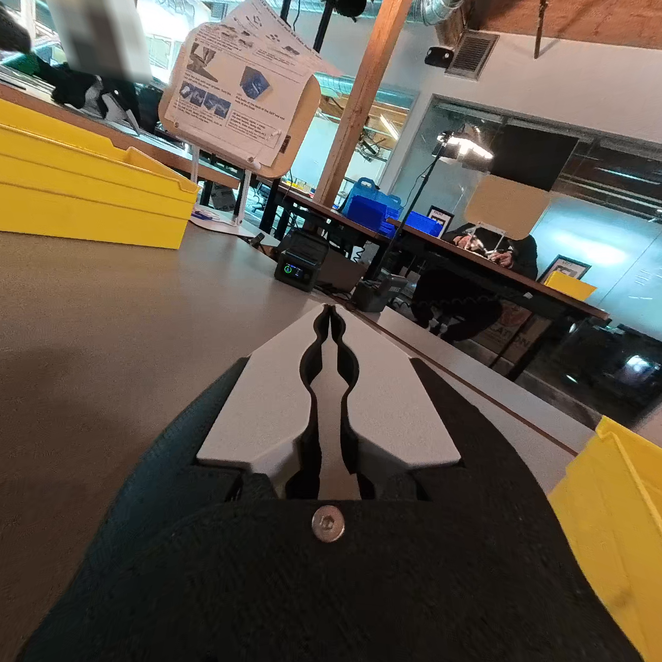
- What's the depth to point (483, 113) (millimetres)?
- 3277mm
- i need the depth for point (199, 547)
I need it in millimetres.
- 47mm
- How much farther from the viewer is point (367, 189) than point (49, 600) (millimetres)?
- 2056mm
